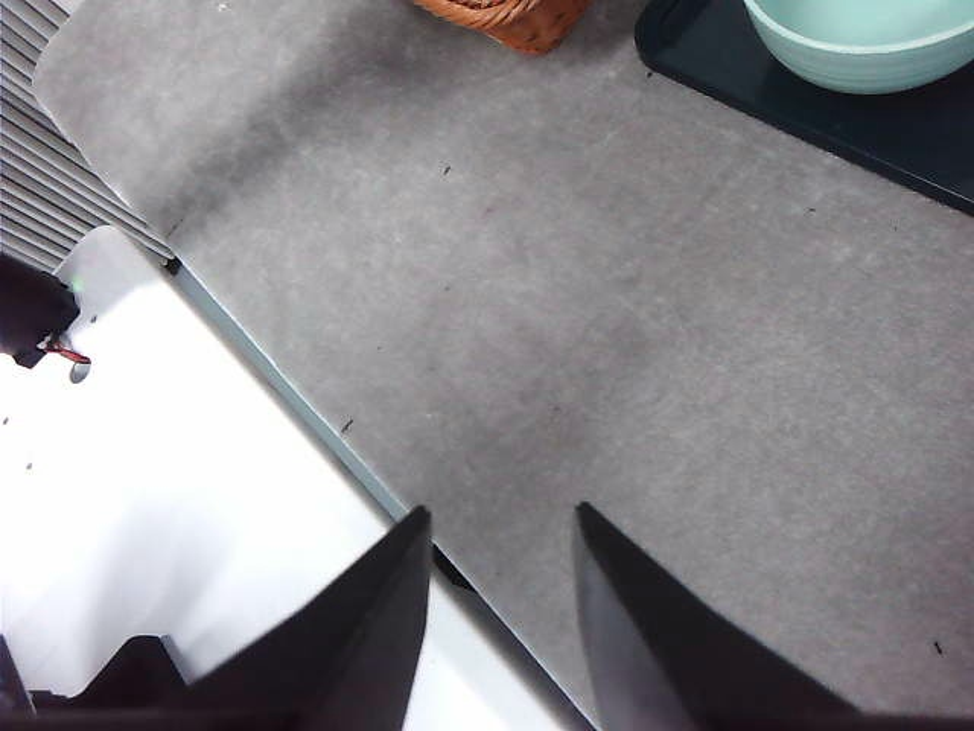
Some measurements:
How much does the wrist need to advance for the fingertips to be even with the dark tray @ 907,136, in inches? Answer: 8.2 inches
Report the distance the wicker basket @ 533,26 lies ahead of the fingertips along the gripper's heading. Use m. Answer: 0.306 metres
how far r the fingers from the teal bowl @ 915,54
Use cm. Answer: 24.9 centimetres
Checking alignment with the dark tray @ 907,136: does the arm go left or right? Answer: right
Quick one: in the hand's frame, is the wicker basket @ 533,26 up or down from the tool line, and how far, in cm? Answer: 10.7 centimetres up
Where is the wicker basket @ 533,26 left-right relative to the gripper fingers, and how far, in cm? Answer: 1.8 centimetres right
